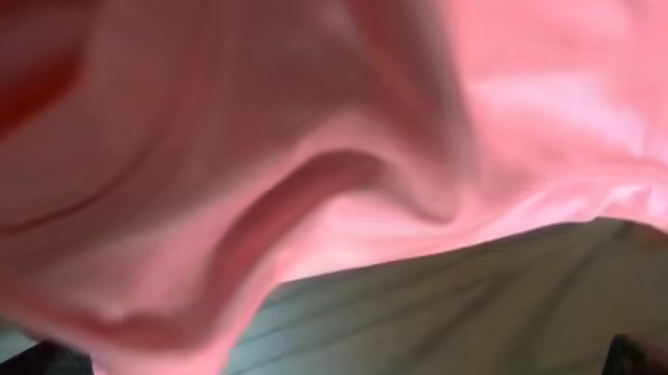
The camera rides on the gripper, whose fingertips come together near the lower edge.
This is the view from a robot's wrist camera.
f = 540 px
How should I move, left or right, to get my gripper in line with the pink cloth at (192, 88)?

left

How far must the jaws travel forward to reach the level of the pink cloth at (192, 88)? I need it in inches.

1.2

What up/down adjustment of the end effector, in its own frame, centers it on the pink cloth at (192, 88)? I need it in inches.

up by 1.6

